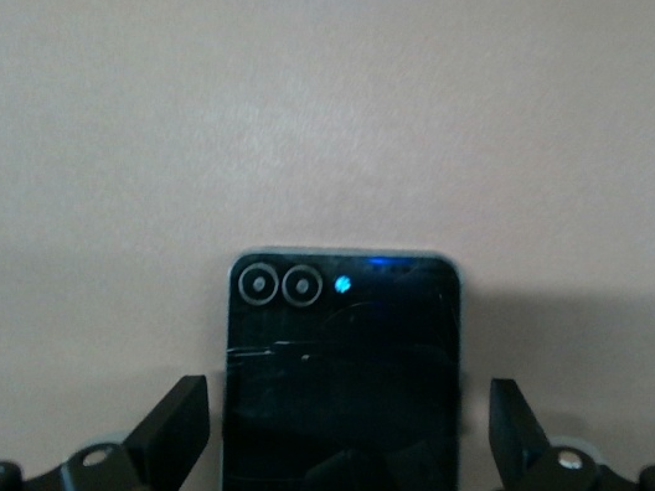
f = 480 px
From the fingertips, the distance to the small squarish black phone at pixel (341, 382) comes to 0.6 in.
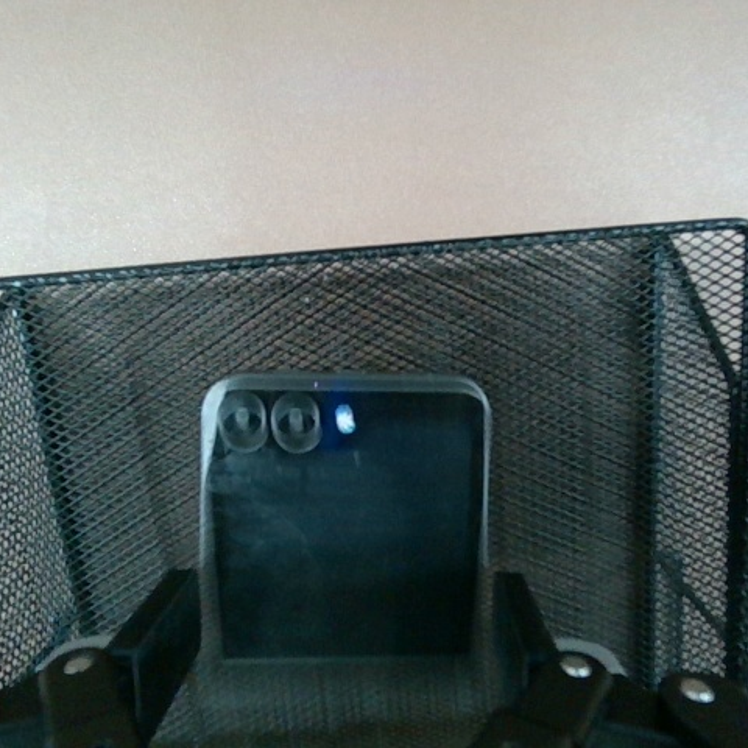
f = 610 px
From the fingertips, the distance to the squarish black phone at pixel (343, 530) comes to 0.9 in.
